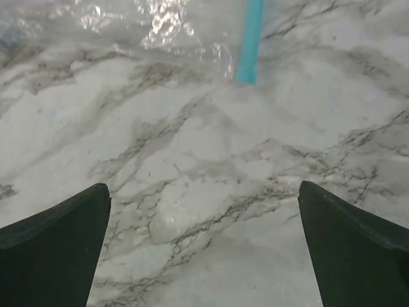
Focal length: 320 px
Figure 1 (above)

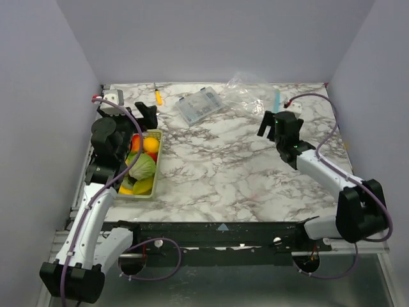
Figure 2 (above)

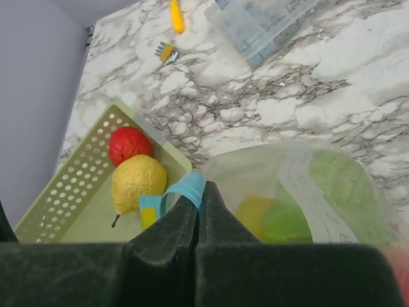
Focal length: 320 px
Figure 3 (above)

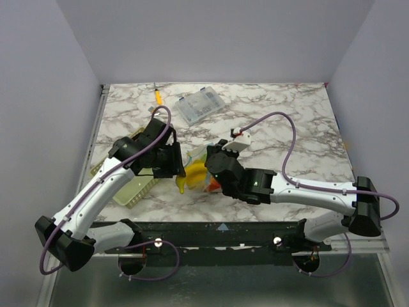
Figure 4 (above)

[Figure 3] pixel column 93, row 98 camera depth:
671 mm.
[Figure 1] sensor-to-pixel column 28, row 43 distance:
346 mm.
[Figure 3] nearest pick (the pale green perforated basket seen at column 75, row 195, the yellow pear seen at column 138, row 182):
The yellow pear.
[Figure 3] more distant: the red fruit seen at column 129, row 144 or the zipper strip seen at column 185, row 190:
The red fruit.
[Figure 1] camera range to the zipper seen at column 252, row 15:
277 mm.
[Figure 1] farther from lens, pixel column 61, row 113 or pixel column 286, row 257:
Pixel column 61, row 113.
